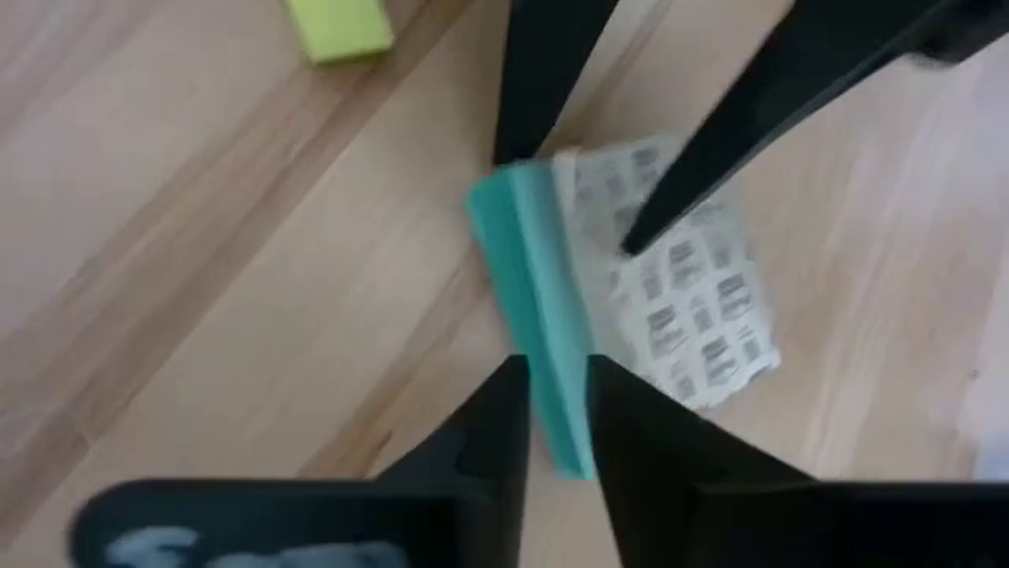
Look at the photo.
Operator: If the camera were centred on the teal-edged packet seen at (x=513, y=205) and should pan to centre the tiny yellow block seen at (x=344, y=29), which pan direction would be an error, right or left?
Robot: right
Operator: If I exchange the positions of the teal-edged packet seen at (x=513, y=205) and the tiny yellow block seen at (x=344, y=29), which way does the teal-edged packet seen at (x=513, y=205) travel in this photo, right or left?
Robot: left
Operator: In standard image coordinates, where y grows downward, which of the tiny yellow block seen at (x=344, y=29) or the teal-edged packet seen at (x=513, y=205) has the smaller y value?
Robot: the tiny yellow block
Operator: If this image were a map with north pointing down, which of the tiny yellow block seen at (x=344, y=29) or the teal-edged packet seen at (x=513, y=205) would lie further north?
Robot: the teal-edged packet
